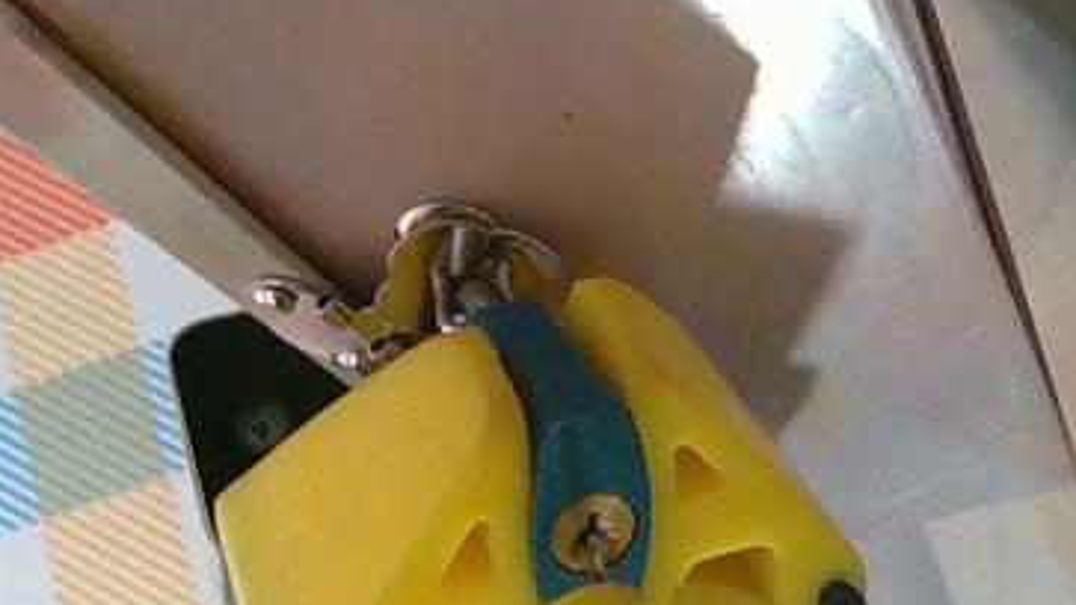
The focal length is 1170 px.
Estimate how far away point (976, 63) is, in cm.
29.9
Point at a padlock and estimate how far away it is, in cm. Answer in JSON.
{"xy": [540, 398], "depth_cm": 10.8}
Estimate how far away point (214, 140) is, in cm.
12.9
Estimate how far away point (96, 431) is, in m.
0.742
